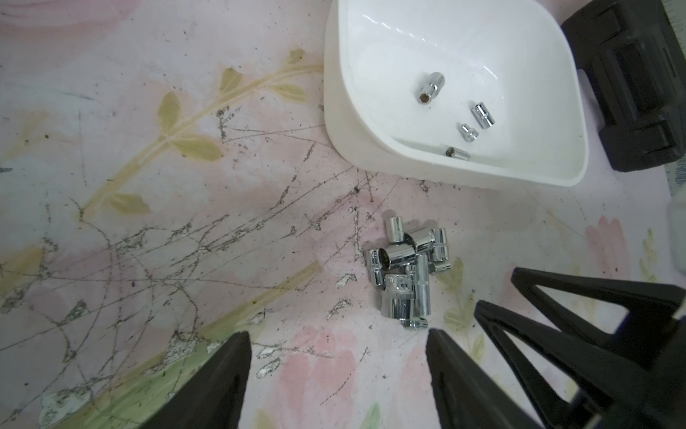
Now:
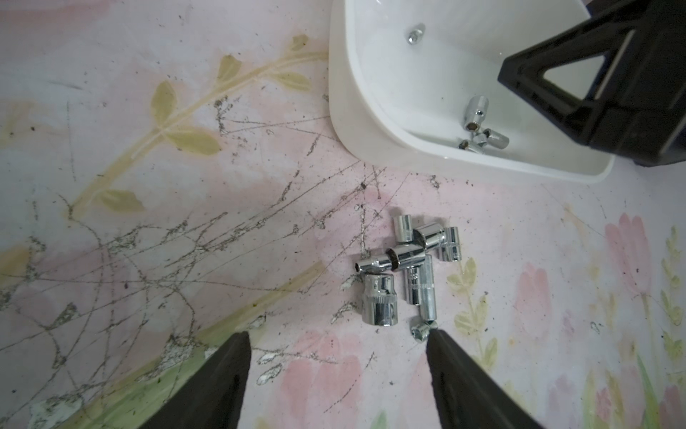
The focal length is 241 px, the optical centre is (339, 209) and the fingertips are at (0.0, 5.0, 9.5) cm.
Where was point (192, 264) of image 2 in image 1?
[195, 263]
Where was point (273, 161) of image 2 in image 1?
[272, 166]
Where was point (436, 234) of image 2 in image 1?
[425, 235]
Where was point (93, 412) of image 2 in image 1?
[101, 404]
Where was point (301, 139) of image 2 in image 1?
[298, 146]
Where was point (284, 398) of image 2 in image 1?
[282, 390]
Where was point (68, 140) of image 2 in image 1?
[79, 147]
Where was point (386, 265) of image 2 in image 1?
[379, 264]
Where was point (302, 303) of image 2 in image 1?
[299, 300]
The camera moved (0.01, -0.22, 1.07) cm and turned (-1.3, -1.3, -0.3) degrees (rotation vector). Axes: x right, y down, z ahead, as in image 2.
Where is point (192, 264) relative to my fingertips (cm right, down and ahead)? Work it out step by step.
In image 1: (195, 263)
Lens distortion: small
With the camera's turn undone = (195, 263) rotated by (1.3, 1.3, 0.3) degrees = (203, 256)
Shift in x = 203 - 192 = 11 px
Pixels from centre = 203 - 339 = -136 px
Depth = (focal length * move right - pixels from centre * move ahead) / shift = (241 * 0.01 - (-136) * 1.07) / 11 = (2.41 - (-145.52)) / 11 = 147.93 / 11 = 13.4 cm
Right of the camera ≈ -8.2 cm
Down from the camera ≈ 2.9 cm
From the fingertips = (right, down, depth) - fingertips = (-8.2, 2.9, 13.4) - (0.0, 5.0, 9.5) = (-8.2, -2.1, 3.9) cm
Would the fingertips close on that exact spot? no
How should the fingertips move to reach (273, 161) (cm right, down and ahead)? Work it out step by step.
In image 1: (272, 166)
Lens distortion: small
With the camera's turn undone = (272, 166) rotated by (1.3, 1.3, 0.3) degrees = (278, 160)
Shift in x = 278 - 273 = 5 px, too small to triangulate
Depth by eye ≈ 16.0 cm
Right of the camera ≈ -4.4 cm
Down from the camera ≈ -3.0 cm
From the fingertips = (right, down, depth) - fingertips = (-4.4, -3.0, 16.0) - (0.0, 5.0, 9.5) = (-4.4, -8.0, 6.5) cm
Would the fingertips close on that exact spot? no
